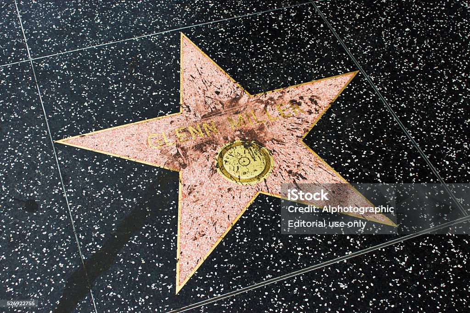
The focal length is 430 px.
The circular brass emblem at (243, 162) has a width of 151 millimetres.
The estimate for the length of the pink terrazzo star is 816 millimetres.
Straight-line distance, the circular brass emblem at (243, 162) to the pink terrazzo star at (213, 132): 122 millimetres.
